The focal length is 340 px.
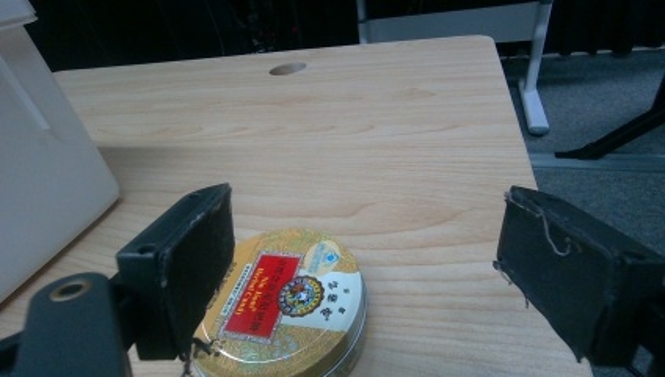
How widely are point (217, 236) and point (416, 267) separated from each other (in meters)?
0.106

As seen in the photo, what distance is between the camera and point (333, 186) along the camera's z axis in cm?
22.3

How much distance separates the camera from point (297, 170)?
24.5cm

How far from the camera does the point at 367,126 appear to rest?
0.924ft

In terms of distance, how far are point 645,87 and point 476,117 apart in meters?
1.764

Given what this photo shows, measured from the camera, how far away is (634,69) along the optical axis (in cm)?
161.3

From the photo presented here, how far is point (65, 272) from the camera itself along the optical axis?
0.195m

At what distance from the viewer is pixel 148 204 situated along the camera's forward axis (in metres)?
0.238

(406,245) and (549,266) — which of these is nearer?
(549,266)

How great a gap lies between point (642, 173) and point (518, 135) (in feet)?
3.816

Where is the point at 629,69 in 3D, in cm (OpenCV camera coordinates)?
(142.2, -56.4, 161.8)

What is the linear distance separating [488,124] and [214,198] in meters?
0.231

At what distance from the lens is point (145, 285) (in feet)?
0.209

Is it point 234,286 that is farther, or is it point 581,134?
point 581,134

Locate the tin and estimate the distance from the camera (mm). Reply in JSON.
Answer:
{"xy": [290, 302], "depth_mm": 129}

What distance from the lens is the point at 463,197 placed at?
0.195 m

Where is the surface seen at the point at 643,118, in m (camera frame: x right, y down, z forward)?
(0.958, -0.213, 1.040)

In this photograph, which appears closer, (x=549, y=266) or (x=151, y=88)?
(x=549, y=266)
